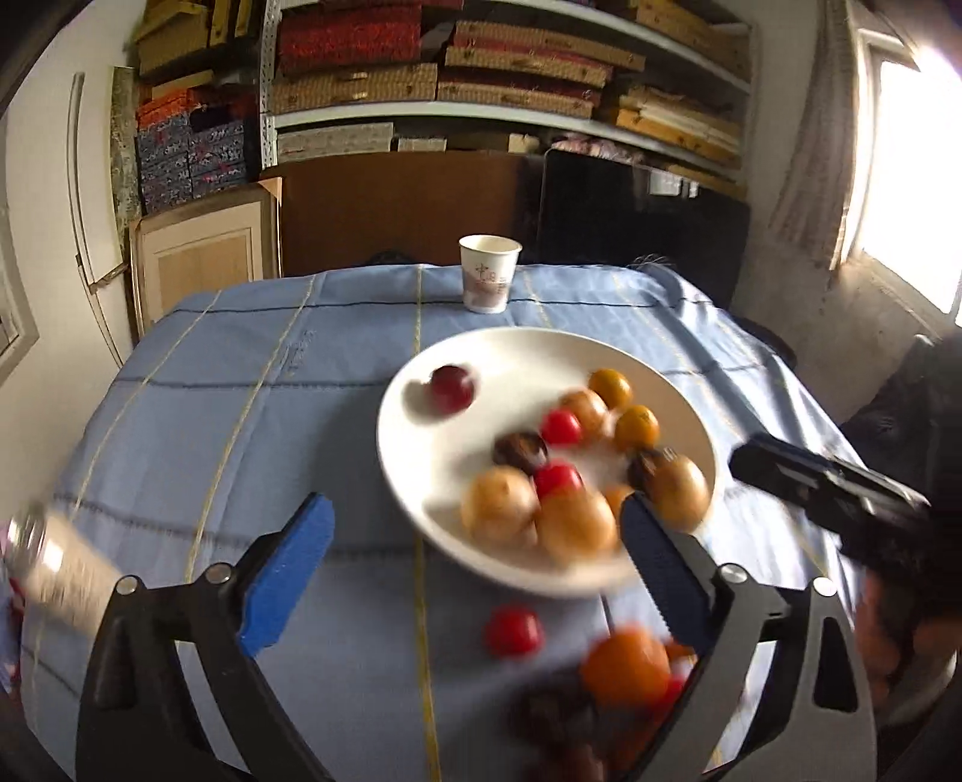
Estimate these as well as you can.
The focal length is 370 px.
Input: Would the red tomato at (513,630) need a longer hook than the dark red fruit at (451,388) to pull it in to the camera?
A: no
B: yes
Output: A
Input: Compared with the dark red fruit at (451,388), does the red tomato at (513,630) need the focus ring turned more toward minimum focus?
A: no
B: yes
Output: B
